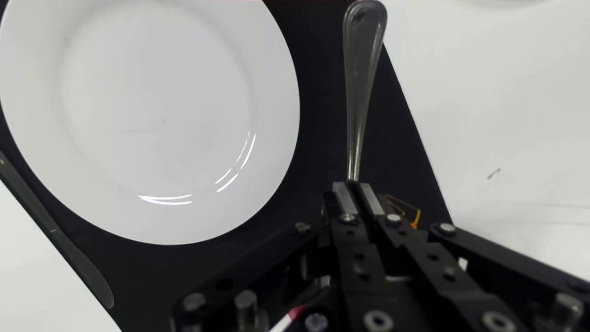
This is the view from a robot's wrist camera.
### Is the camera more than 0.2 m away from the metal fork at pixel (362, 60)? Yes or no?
No

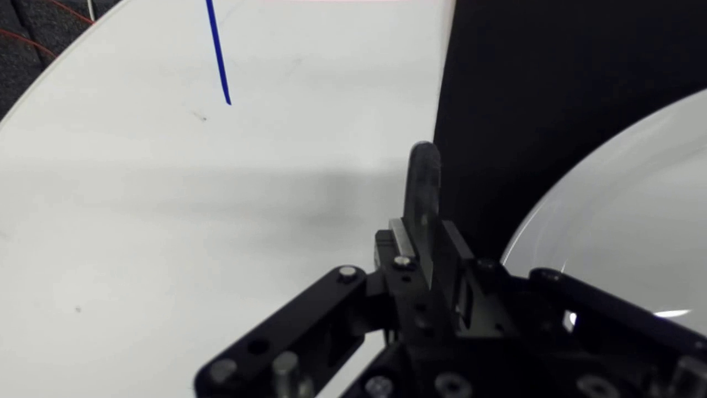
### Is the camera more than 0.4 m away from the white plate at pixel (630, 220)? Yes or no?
No

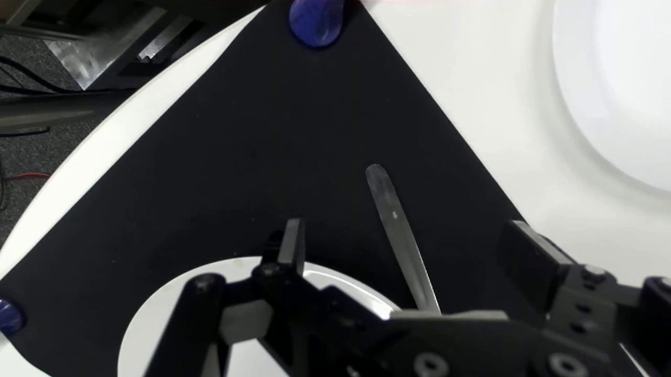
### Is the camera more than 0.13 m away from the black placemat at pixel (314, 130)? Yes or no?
Yes

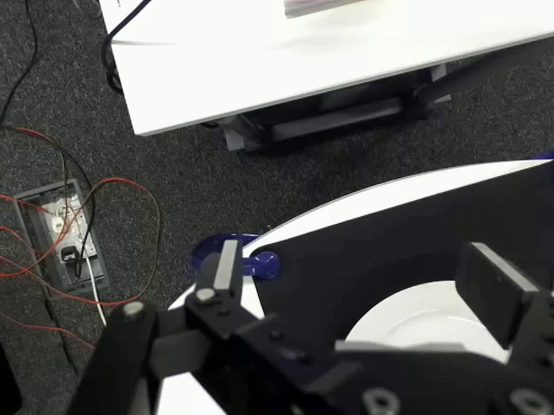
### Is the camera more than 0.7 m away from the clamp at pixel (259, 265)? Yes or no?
No

